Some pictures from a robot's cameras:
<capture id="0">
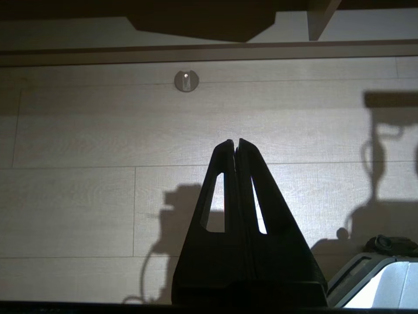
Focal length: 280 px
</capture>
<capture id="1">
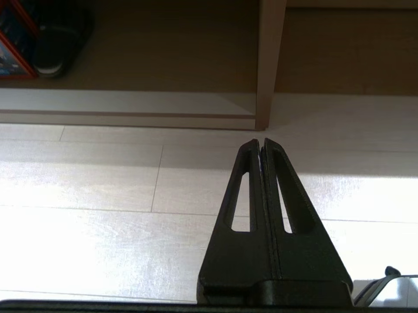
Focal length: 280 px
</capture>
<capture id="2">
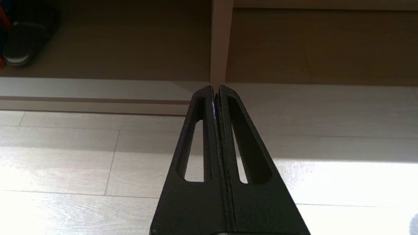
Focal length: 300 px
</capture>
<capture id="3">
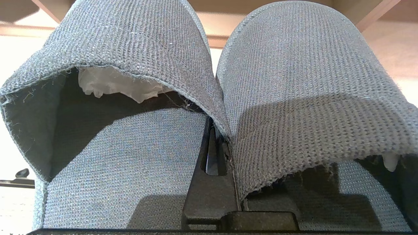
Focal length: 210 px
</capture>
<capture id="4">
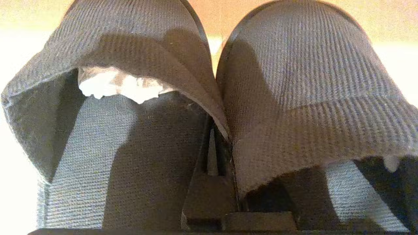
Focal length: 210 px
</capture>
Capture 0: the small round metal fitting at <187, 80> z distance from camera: 68 centimeters.
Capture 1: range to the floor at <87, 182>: 80 centimeters.
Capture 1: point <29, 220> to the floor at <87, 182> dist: 17 centimeters.
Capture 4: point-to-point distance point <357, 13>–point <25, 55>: 40 centimeters.
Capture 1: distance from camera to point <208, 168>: 78 centimeters.
